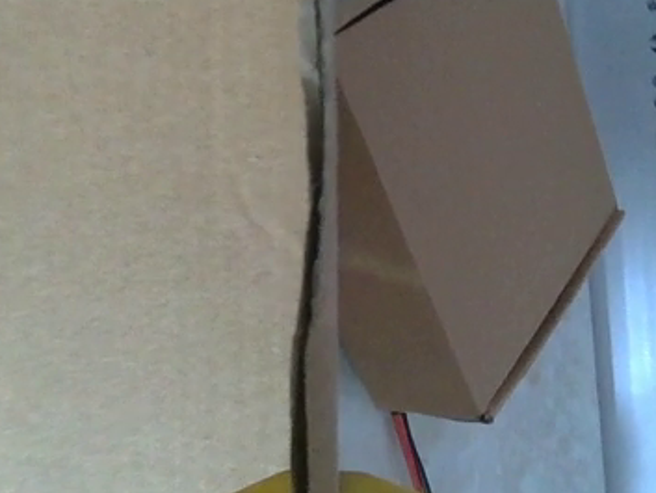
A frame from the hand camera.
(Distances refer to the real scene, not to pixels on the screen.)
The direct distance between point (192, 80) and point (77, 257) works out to 6.1cm.
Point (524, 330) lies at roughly 28.8cm from the camera.
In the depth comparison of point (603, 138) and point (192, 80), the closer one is point (192, 80).
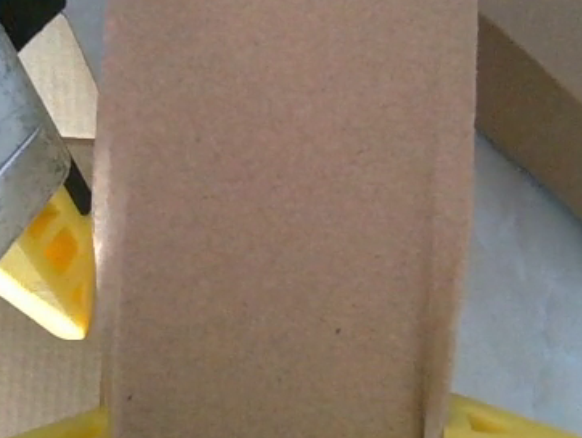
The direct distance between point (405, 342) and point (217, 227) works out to 2.7cm.
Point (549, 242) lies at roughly 24.7cm from the camera.
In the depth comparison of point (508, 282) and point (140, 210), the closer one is point (140, 210).
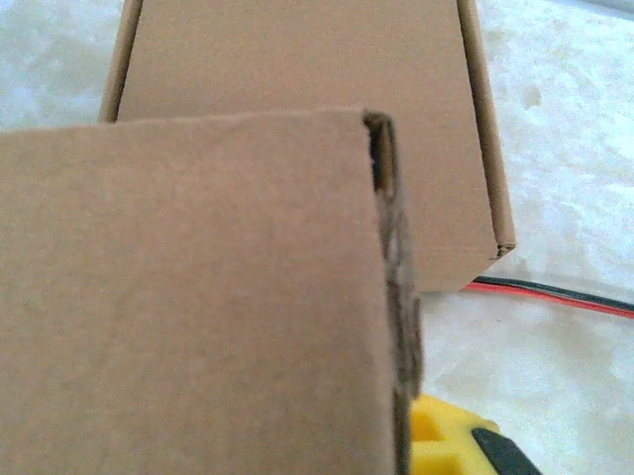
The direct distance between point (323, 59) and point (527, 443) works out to 18.8cm.
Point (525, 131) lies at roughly 22.3cm from the camera.
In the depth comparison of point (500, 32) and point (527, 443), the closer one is point (527, 443).
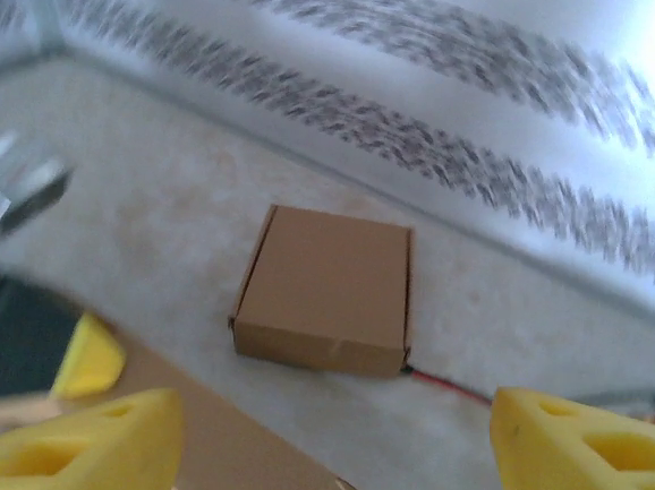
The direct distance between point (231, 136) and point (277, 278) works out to 31.7cm.
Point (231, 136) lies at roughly 65.1cm from the camera.
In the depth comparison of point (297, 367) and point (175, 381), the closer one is point (175, 381).
